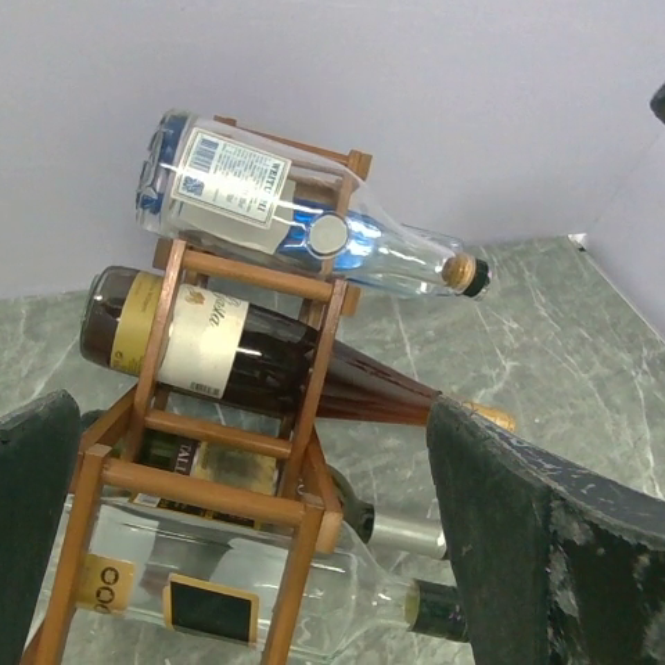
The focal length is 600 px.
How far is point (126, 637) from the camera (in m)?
0.43
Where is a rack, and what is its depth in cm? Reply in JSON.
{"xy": [304, 509], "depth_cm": 27.4}
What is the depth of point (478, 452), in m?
0.11
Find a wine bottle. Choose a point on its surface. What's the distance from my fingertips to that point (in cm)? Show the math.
Where the fingertips would meet: at (250, 406), depth ≈ 14.9 cm
Wine bottle: at (238, 190), depth ≈ 38.6 cm
Forward = object depth − fingertip depth = 38.6 − 14.9 = 23.7 cm
Right of the fingertips ≈ -1.7 cm
Down from the fingertips ≈ -11.1 cm
Distance = √(forward² + right² + down²) = √(23.7² + (-1.7)² + (-11.1)²) = 26.2 cm
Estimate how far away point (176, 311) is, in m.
0.40
